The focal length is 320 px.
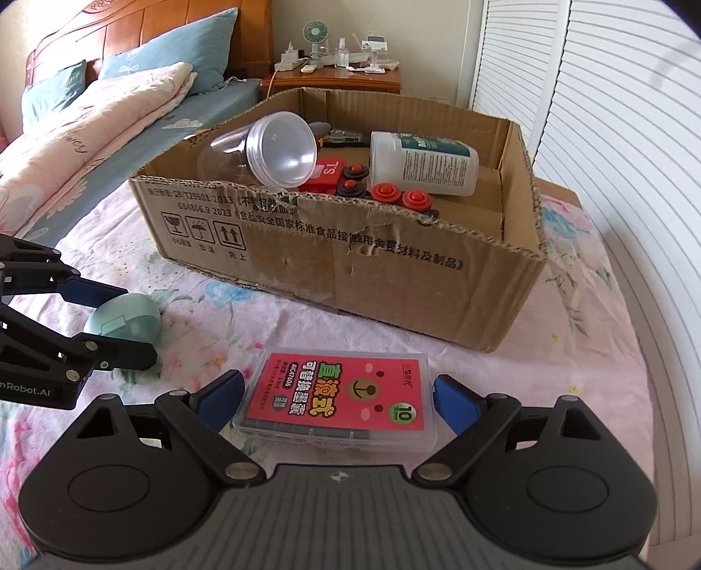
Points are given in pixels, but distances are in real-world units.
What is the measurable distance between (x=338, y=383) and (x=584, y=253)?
26.2 cm

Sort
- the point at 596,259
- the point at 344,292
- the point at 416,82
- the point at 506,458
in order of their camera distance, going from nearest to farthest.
the point at 506,458 < the point at 344,292 < the point at 596,259 < the point at 416,82

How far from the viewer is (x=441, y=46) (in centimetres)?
101.7

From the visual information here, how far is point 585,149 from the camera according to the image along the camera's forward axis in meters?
0.396

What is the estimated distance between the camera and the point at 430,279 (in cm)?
14.9

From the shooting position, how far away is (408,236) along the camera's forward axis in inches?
5.38

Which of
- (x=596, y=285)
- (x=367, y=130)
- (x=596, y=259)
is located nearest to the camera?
(x=596, y=285)

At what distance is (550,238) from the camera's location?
251mm

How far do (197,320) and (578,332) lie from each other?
0.258 meters

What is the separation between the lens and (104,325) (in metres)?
0.163

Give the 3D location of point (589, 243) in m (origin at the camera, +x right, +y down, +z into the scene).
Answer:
(0.244, -0.056, 0.250)

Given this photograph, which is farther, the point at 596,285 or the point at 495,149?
the point at 495,149

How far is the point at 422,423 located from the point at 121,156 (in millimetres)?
845

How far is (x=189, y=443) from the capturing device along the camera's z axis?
61mm

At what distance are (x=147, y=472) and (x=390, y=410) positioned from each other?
0.314 feet

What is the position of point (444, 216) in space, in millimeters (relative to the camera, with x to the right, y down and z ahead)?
(78, -63, 231)

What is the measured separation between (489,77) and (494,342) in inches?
47.82

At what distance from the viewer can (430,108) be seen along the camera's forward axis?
29.6cm

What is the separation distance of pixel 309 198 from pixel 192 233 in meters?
0.096

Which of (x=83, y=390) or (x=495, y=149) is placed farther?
(x=495, y=149)

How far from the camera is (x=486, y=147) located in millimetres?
300

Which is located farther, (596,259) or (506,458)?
(596,259)

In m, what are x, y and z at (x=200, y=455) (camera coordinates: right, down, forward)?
(-0.029, 0.032, 0.057)
